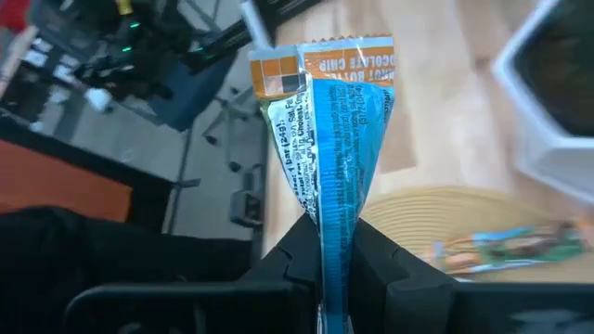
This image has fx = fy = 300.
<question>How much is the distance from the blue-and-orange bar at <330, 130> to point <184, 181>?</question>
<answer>around 2.10 m</answer>
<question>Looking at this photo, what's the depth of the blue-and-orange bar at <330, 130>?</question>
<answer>around 0.08 m</answer>
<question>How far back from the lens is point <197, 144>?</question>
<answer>around 2.12 m</answer>
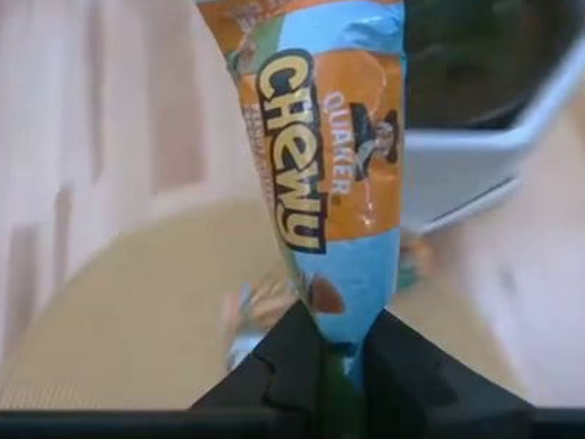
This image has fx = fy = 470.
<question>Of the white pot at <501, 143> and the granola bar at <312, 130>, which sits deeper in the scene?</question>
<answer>the white pot</answer>
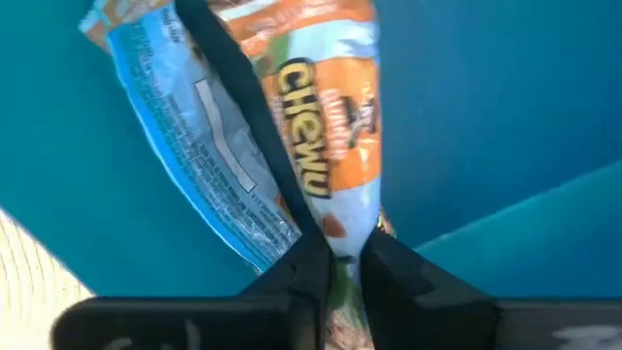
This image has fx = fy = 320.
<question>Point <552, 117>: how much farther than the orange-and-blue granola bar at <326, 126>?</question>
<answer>around 0.06 m</answer>
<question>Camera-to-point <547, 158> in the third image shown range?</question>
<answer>around 0.15 m</answer>
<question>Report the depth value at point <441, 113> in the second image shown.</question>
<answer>around 0.21 m</answer>
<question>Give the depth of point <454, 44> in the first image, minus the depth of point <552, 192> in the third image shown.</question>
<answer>0.23 m</answer>
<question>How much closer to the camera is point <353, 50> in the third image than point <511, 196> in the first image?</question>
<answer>0.22 m</answer>
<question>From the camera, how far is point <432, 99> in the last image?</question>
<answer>around 0.13 m</answer>
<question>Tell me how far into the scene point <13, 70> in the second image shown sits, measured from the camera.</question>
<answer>around 0.45 m</answer>
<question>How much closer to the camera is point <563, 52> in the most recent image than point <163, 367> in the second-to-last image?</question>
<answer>0.18 m</answer>
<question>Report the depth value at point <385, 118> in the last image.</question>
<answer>around 0.13 m</answer>
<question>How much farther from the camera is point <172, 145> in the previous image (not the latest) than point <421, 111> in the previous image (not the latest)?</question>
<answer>around 0.17 m</answer>
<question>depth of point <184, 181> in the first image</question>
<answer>around 2.03 m</answer>
